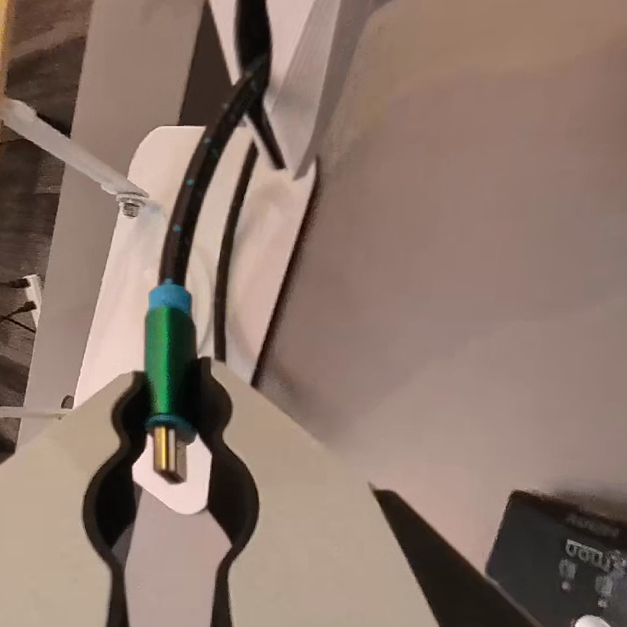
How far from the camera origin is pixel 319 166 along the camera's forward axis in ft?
1.145

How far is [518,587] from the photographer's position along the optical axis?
22.6 cm

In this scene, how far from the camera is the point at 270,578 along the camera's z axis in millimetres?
75

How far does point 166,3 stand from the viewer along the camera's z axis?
0.455 meters

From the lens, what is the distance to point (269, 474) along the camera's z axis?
0.096m

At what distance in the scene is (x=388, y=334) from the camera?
0.306m

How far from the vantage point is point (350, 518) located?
89 mm
